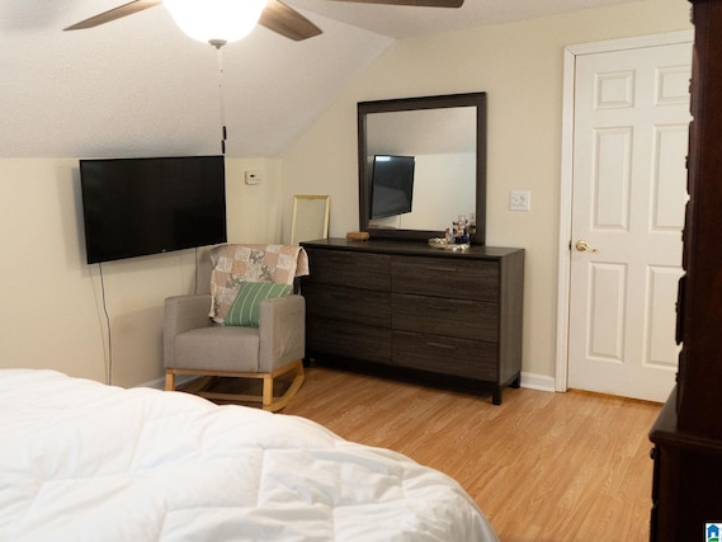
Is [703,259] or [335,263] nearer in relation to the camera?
[703,259]

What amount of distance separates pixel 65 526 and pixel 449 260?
3085 mm

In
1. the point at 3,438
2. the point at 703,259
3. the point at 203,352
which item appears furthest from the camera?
the point at 203,352

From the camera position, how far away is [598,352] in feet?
13.7

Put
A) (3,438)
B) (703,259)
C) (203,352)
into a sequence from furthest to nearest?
(203,352), (3,438), (703,259)

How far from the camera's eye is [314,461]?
160 cm

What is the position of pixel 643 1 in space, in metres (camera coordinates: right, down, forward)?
(1.50, -1.43, 3.75)

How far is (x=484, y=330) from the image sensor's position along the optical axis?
4053 mm

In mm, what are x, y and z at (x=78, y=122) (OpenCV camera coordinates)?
(-1456, -764, 3586)

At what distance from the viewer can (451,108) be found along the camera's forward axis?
441 centimetres

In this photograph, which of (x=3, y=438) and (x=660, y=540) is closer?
(x=660, y=540)

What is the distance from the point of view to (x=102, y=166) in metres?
3.73

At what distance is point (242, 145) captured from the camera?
15.7 ft

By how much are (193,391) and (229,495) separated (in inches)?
118

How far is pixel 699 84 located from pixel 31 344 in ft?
11.3

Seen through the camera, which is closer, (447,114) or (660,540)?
(660,540)

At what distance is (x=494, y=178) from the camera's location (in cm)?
435

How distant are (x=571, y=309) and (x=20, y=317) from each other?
3.07m

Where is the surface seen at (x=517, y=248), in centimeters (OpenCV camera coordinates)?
(95, -14, 430)

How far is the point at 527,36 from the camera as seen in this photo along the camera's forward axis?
4.12 m

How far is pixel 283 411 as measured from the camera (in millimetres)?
4020

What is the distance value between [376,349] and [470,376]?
0.65 meters

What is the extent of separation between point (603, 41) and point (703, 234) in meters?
2.99
